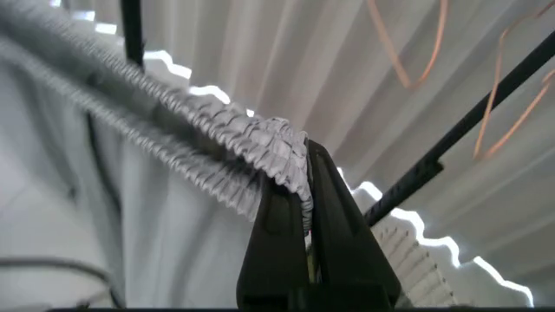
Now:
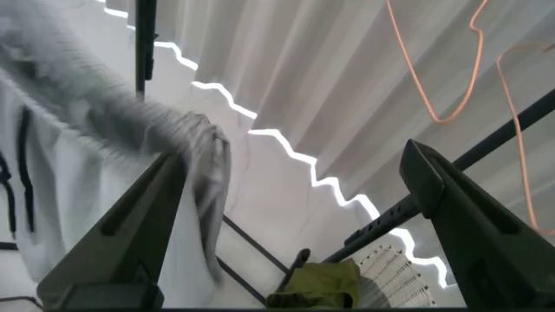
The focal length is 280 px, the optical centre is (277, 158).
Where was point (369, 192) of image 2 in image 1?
[374, 178]
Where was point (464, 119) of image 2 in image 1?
[459, 95]
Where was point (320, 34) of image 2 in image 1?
[307, 26]
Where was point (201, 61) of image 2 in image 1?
[194, 67]
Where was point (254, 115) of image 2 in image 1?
[251, 113]
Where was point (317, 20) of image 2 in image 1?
[303, 13]
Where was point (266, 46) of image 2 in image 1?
[256, 44]
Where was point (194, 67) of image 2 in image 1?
[187, 73]
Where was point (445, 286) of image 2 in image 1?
[458, 265]
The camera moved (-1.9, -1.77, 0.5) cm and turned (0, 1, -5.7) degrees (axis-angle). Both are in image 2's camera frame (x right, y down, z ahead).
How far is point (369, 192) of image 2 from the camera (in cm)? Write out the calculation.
In image 1: (374, 178)
Lens distortion: small
With the camera's turn undone = (374, 178) rotated by (0, -1, 5.7) degrees = (366, 187)
Shift in y = 187 - 192 = -5 px, too small to triangulate
Depth ~ 137.7 cm
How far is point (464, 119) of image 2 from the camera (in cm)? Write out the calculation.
In image 1: (459, 95)
Lens distortion: small
With the camera's turn undone = (459, 95) rotated by (0, -1, 5.7) degrees = (457, 114)
Shift in x = 457 - 464 = -7 px, too small to triangulate
Depth ~ 98.3 cm
